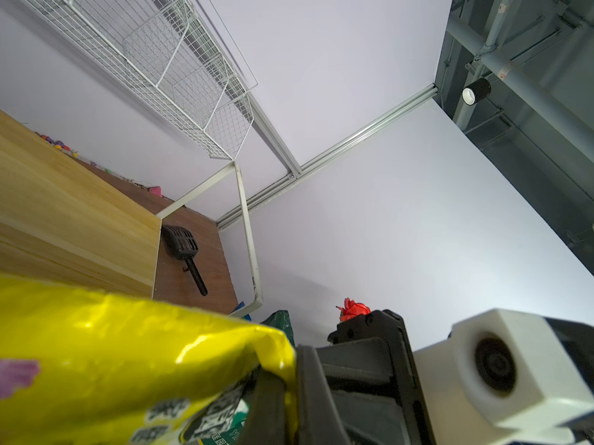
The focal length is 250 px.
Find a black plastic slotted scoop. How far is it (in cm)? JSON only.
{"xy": [180, 243], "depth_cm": 70.0}
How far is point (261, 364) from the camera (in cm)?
7.8
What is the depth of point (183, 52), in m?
0.521
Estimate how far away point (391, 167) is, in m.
0.884
